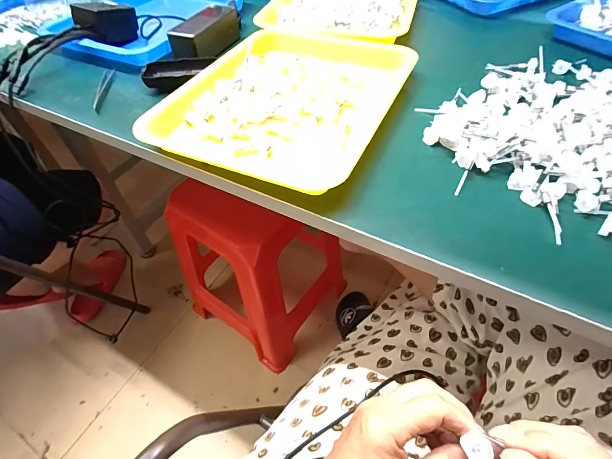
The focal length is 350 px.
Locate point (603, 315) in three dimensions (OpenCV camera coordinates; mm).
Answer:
(237, 69, 280)

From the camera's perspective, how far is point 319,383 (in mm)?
448

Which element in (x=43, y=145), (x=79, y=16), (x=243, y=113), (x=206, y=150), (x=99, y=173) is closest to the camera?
(x=206, y=150)

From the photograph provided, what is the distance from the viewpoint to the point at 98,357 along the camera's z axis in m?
1.02

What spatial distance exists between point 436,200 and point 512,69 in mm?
295

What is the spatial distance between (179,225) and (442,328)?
0.56 metres

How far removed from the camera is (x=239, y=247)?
676mm

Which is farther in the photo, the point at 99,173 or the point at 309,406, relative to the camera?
the point at 99,173

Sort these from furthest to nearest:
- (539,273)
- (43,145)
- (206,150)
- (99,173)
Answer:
(43,145)
(99,173)
(206,150)
(539,273)

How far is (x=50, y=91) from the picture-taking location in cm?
54.8

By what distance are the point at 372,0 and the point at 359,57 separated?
188 mm

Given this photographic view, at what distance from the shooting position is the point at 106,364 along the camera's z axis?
39.93 inches

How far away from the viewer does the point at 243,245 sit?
0.68 metres

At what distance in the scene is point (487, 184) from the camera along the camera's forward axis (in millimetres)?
363

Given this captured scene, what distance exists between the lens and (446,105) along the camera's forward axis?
0.44 m

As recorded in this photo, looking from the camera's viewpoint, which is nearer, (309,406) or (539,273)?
(539,273)

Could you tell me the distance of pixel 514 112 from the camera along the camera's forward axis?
0.41 m

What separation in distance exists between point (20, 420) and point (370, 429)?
3.782 ft

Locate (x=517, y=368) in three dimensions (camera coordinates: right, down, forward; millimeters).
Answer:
(241, 159, 403)

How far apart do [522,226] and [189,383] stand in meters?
0.93

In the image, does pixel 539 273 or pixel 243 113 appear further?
pixel 243 113

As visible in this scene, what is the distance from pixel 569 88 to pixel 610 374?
0.34m

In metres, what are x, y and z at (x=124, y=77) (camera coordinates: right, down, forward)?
(-0.291, -0.243, 0.565)
